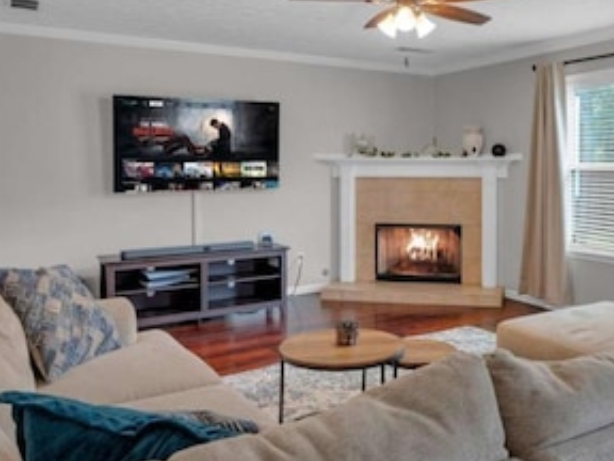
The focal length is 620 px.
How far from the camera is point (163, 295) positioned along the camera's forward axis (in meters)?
5.62

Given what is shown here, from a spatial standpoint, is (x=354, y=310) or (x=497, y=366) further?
(x=354, y=310)

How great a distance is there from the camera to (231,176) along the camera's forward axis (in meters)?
5.72

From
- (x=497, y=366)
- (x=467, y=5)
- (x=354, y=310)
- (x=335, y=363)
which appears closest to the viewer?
(x=497, y=366)

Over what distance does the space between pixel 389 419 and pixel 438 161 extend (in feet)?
16.2

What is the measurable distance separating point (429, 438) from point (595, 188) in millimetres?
4388

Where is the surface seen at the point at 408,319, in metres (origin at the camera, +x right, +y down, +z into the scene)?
(0.87, 0.73, 5.21)

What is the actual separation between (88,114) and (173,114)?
631 mm

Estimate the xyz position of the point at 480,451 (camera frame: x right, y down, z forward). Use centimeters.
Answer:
(32, 39, 111)

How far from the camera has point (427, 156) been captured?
19.4ft

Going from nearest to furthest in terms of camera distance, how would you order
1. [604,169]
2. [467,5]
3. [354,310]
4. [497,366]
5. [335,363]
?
[497,366] < [335,363] < [467,5] < [604,169] < [354,310]

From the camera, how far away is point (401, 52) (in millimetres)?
5672

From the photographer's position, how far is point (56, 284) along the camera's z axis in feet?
9.72

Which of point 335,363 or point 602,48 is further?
point 602,48

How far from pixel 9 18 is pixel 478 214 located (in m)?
4.05

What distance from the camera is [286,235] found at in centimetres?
612

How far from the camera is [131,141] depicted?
17.6ft

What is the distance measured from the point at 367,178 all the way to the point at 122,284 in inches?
92.1

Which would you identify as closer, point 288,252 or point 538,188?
point 538,188

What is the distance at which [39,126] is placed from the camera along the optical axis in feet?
17.1

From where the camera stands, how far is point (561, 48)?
4.86m

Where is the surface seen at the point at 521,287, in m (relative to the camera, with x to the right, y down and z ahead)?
(1.97, 0.52, 5.50)

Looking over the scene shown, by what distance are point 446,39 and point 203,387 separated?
3.64 metres
